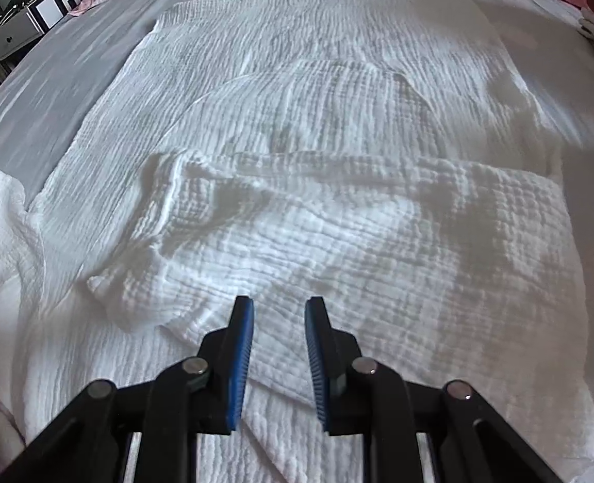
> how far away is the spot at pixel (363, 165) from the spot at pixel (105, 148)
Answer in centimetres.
24.7
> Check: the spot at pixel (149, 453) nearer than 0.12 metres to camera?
Yes.
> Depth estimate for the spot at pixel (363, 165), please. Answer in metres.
0.204
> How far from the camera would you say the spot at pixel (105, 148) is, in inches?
10.4
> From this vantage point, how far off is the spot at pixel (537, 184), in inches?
6.1
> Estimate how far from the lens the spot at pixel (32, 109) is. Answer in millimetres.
364
